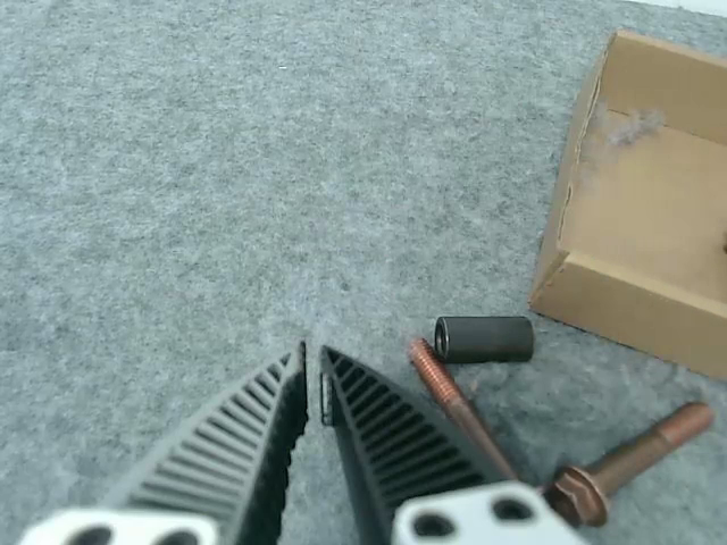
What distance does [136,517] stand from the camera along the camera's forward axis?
0.072m

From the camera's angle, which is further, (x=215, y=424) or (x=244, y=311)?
(x=244, y=311)

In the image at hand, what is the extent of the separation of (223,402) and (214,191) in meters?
0.155

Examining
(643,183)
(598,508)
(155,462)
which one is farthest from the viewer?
(643,183)

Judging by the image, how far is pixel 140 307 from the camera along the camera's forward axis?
0.672 feet

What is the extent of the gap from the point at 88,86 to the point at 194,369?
0.180 m

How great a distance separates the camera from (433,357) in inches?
7.42

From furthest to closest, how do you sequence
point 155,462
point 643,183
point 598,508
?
point 643,183 → point 598,508 → point 155,462

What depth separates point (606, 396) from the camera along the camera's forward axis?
18.6 centimetres

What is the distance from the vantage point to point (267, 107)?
0.269 meters

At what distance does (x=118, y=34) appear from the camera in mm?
298

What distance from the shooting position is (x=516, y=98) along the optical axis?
0.278 meters

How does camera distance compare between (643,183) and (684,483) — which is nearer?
(684,483)

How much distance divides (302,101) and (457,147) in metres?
0.085

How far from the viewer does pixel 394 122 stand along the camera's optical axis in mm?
265

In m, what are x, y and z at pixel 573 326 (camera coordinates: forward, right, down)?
(0.208, 0.085, 0.020)

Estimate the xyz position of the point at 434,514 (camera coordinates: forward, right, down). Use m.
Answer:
(0.073, 0.010, 0.034)

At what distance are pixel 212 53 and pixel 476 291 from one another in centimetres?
20.2

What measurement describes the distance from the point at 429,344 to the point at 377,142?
113 mm

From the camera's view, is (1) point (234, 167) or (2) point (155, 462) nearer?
(2) point (155, 462)

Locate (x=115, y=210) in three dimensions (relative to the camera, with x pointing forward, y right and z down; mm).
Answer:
(230, -111, -30)

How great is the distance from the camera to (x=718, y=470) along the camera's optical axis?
0.180 meters

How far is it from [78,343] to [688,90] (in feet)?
0.980
